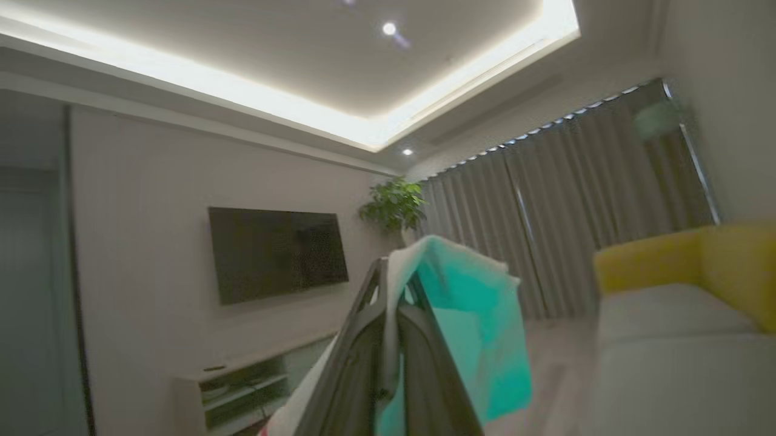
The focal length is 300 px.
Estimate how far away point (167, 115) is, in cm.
212.9
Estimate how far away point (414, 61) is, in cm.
260.4
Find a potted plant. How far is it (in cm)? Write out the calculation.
Pixel: (391, 211)
Edge pixels: (370, 191), (421, 219)
Apparent size = √((421 − 370)² + (219 − 191)²) = 58 px
Real size ≈ 68.8 cm
Distance = focal length × real size / apparent size = 300 × 68.8 / 58 = 355.9 cm
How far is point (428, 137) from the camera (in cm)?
364.6
